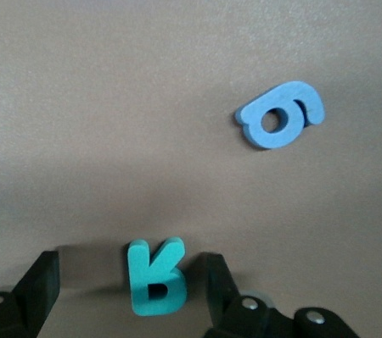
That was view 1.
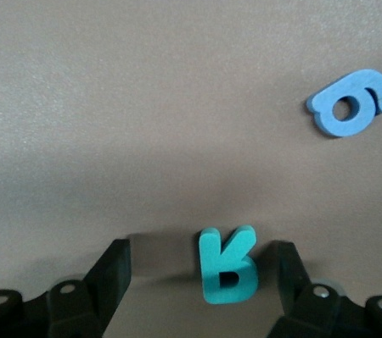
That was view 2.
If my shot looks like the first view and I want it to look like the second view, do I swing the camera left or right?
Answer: left
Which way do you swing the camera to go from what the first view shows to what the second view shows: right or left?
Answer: left
